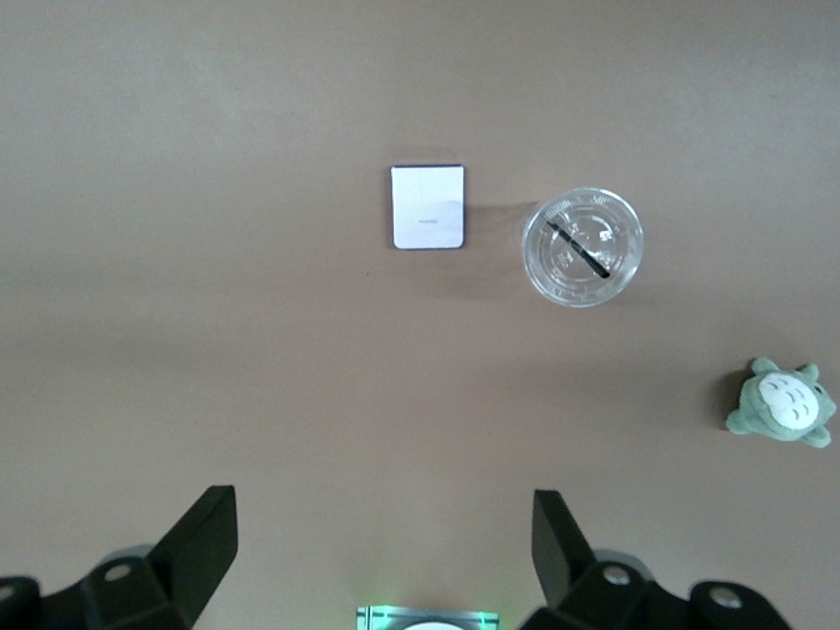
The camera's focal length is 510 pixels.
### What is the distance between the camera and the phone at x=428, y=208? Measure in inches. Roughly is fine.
about 21 inches

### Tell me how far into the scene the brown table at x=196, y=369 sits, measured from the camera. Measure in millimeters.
about 600 millimeters

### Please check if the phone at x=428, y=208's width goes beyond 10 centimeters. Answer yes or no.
no

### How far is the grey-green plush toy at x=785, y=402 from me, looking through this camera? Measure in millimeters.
about 546 millimeters

